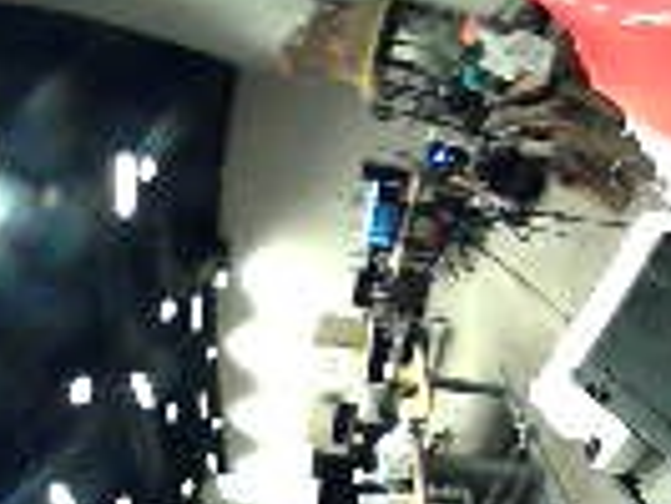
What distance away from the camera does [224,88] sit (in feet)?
19.419

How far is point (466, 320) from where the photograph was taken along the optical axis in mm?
3717

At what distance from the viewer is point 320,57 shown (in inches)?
81.11

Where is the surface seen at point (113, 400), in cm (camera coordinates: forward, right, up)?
(427.6, -278.2, -157.3)

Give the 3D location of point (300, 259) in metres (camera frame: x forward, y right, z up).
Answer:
(6.079, -0.541, -0.104)

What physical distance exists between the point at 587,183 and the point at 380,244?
3518 mm

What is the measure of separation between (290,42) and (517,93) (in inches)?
52.15

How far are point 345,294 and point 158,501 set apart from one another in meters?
4.206

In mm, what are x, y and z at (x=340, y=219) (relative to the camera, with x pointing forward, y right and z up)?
(5813, 63, 482)

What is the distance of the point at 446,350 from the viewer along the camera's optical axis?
164.73 inches

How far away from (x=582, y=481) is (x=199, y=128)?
595.0 centimetres

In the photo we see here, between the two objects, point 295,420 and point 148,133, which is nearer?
point 148,133

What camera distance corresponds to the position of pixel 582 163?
1.636m

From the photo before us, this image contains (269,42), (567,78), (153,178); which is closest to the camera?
(567,78)

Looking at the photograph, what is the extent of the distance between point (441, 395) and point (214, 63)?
17.925 feet

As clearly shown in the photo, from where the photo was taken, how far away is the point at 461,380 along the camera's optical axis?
2.393 metres

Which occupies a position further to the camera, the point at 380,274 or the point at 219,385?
the point at 219,385

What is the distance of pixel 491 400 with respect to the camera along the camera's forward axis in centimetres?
262.6

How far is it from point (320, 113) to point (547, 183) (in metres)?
3.838

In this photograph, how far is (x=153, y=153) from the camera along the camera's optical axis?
15.639 feet

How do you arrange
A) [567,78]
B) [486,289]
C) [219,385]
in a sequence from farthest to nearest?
[219,385] → [486,289] → [567,78]

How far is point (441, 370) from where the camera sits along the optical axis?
13.706 feet

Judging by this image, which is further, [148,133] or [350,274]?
[350,274]
